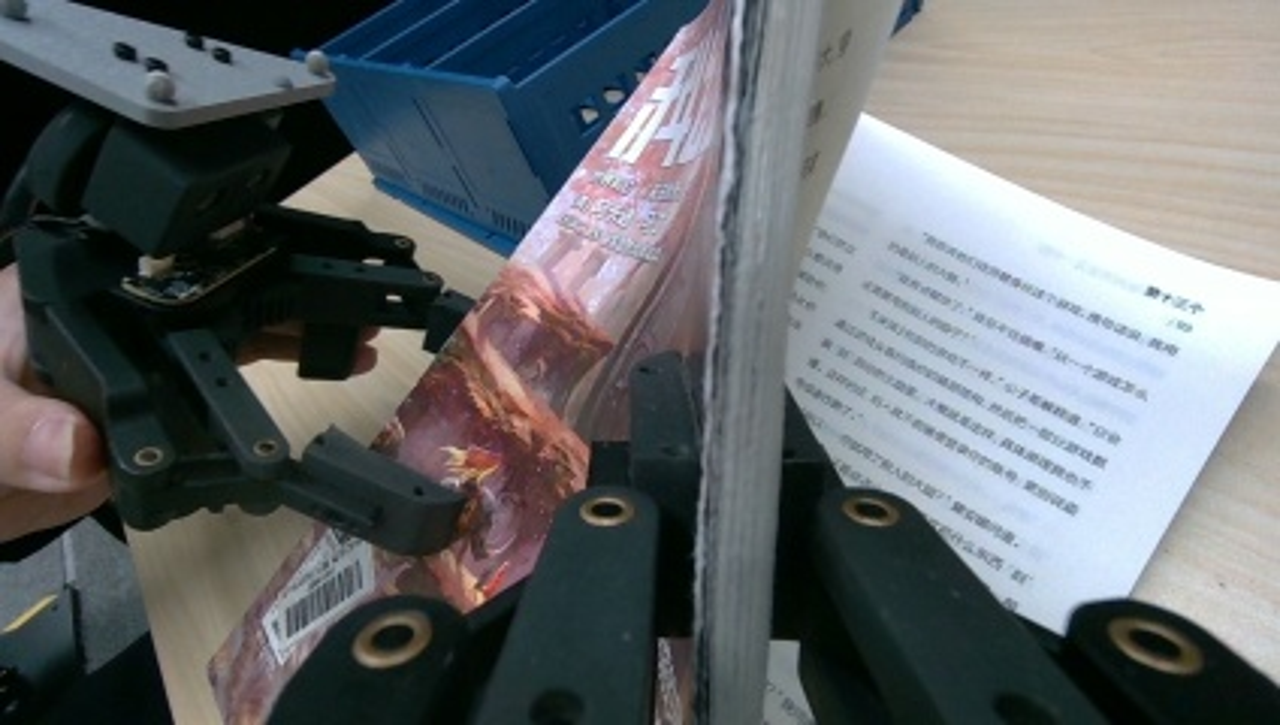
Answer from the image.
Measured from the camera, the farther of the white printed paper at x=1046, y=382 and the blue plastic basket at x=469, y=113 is the blue plastic basket.
